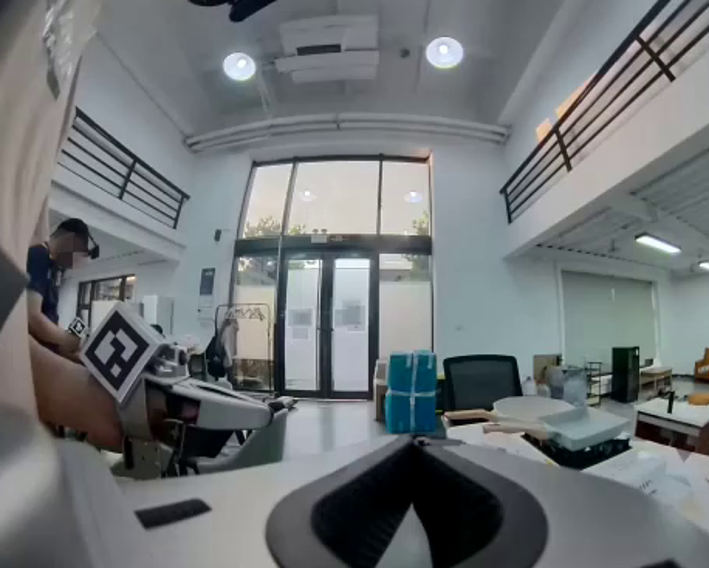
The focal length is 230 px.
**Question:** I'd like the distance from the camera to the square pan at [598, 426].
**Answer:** Depth: 0.326 m.

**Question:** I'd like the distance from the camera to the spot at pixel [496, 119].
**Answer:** Depth: 3.544 m.

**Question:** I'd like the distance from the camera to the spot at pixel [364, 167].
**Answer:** Depth: 4.566 m.

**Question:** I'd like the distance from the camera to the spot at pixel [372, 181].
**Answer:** Depth: 4.463 m.

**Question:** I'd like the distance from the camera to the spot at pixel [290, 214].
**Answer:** Depth: 4.522 m.

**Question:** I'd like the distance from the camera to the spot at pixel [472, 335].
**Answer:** Depth: 3.364 m.

